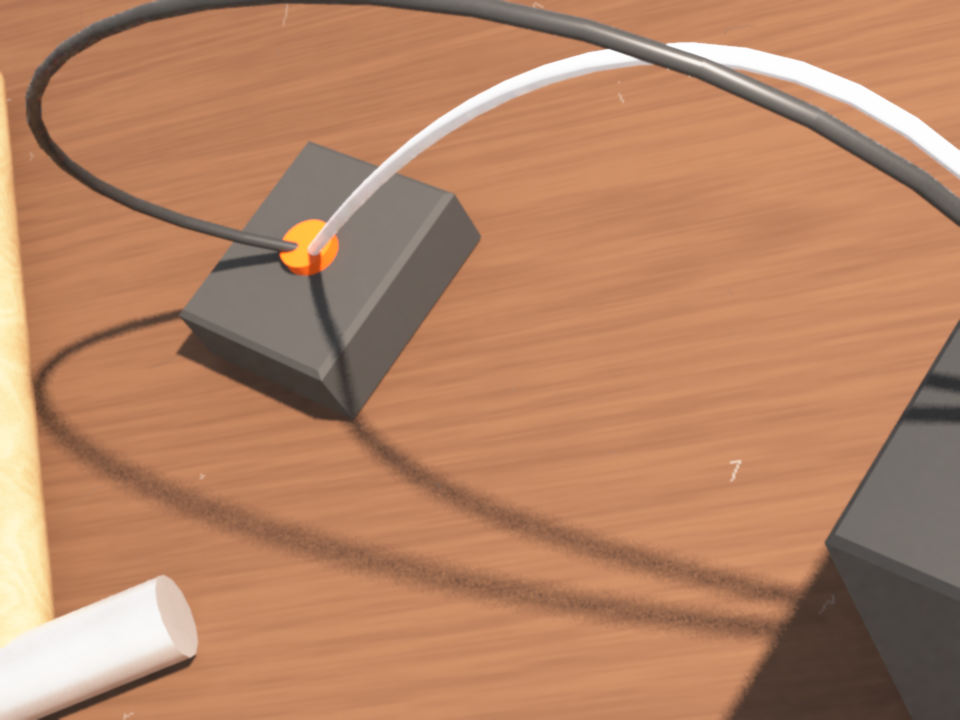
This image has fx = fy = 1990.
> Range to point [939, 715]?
48.4cm.
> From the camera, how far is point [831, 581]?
55.1cm.
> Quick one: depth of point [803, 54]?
65.6cm.
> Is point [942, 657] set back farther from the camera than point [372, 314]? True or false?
False.
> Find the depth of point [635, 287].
63.0cm.
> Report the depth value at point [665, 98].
66.8cm.
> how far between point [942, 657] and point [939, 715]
4.6cm.
